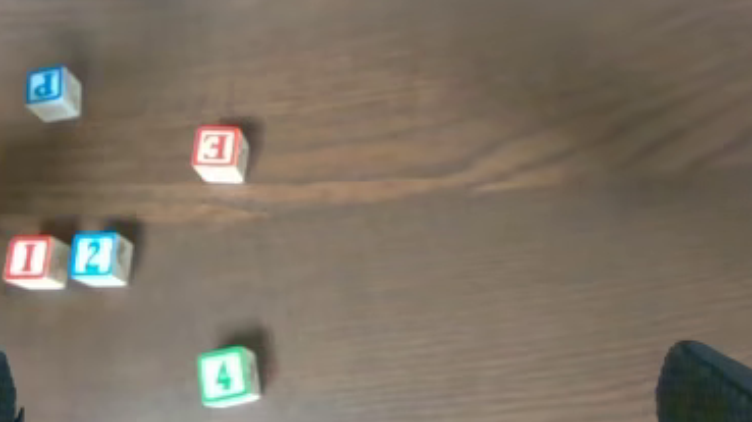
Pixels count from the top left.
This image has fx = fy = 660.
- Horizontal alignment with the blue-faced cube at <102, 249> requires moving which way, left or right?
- The blue-faced cube at <102, 249>? left.
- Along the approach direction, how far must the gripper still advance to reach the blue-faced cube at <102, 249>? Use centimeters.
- The blue-faced cube at <102, 249>: 30.0 cm.
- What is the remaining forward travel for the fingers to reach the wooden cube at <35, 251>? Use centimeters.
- That'd be 30.4 cm.
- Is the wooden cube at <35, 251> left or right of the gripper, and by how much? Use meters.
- About 0.198 m left, I think.
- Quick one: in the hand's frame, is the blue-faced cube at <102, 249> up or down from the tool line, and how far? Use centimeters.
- It's 16.9 cm down.
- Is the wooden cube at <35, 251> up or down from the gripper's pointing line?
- It's down in the gripper's frame.
